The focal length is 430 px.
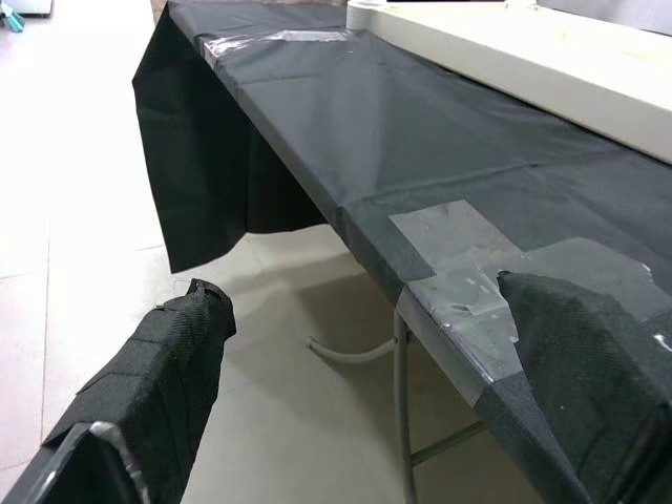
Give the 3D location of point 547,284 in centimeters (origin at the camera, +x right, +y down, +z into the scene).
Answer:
(4.3, 0.6, 9.2)

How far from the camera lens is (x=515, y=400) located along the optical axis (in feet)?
0.52

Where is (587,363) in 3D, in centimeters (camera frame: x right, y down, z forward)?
(4.2, 1.9, 7.3)

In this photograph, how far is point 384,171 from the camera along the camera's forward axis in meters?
0.28

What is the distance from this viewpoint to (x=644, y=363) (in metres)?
0.06

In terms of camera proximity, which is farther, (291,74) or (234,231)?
(234,231)

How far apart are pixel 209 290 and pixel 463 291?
0.14 m

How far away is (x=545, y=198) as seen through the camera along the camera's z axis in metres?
0.28

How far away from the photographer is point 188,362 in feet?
0.26

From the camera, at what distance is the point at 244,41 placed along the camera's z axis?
1.607 feet

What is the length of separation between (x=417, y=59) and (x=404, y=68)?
52mm

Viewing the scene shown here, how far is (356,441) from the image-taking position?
85.0cm

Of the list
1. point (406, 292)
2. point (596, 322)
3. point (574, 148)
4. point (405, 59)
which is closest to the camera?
point (596, 322)

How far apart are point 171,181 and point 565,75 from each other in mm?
667

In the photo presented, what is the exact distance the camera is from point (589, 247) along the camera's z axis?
239 millimetres

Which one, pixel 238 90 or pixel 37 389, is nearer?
pixel 238 90

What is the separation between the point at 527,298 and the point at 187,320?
0.07m

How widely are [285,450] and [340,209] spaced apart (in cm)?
70.2

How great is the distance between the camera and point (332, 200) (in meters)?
0.26

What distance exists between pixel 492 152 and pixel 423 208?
4.22 inches

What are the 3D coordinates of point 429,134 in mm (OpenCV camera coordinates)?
(67, -94, 336)

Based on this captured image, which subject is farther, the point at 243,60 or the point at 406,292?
the point at 243,60

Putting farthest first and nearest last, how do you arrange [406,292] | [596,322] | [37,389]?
[37,389] > [406,292] > [596,322]
